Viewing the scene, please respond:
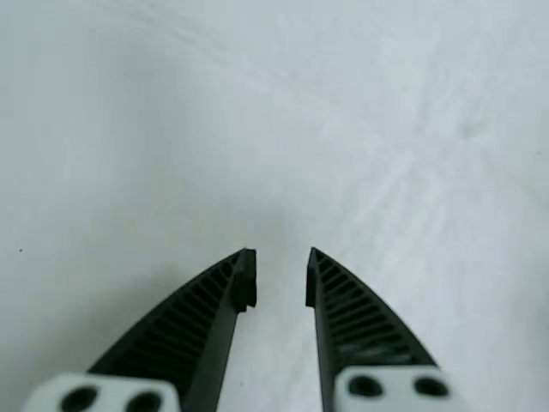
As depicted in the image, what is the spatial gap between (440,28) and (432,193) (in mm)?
82

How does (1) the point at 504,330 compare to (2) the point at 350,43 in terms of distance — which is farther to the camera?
(2) the point at 350,43

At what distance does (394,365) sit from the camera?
3.16 inches

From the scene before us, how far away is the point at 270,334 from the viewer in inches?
6.00

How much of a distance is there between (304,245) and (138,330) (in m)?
0.084

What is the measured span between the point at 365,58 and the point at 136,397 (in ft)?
0.547

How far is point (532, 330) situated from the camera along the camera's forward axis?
0.472 feet

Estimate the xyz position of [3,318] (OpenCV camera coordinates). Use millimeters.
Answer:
(-115, 48, 164)

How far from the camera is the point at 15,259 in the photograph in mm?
171

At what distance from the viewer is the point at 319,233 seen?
0.530ft

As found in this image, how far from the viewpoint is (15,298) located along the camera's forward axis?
0.166 metres

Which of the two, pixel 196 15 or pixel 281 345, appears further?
pixel 196 15

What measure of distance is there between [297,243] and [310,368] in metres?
0.048

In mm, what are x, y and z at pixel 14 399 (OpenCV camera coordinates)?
(-104, 78, 154)

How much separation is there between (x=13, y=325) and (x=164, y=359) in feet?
0.386

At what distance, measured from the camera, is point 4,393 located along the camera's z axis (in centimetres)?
15.5

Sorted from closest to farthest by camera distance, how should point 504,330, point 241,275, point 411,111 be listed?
point 241,275
point 504,330
point 411,111

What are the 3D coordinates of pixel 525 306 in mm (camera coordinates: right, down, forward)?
(95, 38, 147)

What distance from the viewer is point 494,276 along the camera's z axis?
15.0 cm

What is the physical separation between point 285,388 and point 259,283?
40 millimetres

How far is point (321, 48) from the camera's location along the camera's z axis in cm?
18.6

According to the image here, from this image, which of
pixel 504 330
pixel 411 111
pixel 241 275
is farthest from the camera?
pixel 411 111
